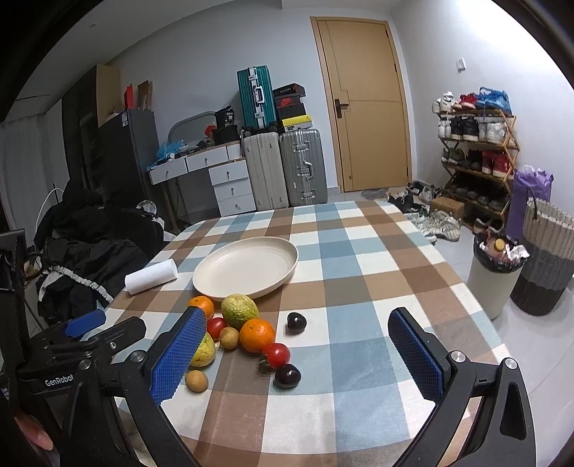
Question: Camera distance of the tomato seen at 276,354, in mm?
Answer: about 206 millimeters

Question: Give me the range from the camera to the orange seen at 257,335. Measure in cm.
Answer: about 22.6 centimeters

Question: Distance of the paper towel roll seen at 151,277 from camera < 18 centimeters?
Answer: no

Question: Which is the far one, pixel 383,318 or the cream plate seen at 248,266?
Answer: the cream plate seen at 248,266

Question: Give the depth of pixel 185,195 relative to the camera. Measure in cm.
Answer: about 223.7 centimeters

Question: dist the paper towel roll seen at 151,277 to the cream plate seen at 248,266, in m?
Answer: about 0.213 meters

